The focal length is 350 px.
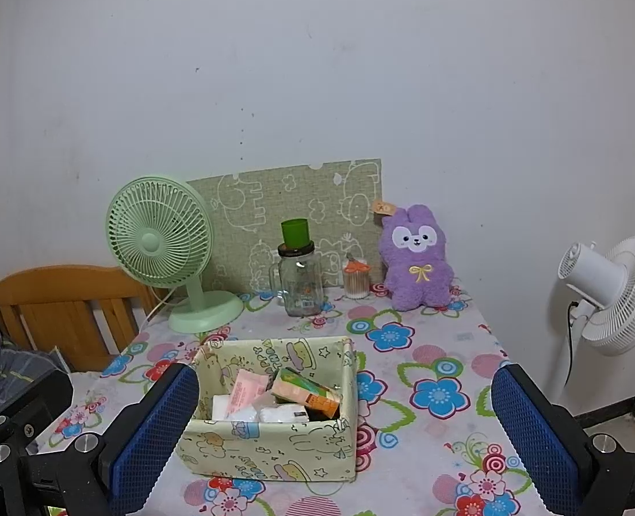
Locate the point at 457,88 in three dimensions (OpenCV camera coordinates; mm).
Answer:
(301, -376, 672)

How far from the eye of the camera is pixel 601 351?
0.59 metres

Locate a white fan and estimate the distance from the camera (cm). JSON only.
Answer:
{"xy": [615, 295], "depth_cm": 57.4}

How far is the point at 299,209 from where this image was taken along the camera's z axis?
793mm

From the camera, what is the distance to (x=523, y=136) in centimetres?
68.6

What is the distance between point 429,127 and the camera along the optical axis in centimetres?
70.7

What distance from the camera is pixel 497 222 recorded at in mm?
758

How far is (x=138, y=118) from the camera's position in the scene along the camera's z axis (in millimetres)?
746

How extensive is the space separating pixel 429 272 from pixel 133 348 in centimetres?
62.3

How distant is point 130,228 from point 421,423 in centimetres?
56.9

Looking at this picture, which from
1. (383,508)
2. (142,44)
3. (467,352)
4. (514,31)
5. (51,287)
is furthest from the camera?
(51,287)

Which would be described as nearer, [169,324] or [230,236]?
[169,324]

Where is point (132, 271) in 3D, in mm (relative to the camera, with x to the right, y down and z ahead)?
(-365, 25, 630)

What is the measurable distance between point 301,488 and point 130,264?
500mm

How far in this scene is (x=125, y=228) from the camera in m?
0.59

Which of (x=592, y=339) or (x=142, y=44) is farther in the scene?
(x=142, y=44)

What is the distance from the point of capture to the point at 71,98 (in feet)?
2.40

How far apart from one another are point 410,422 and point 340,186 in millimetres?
522
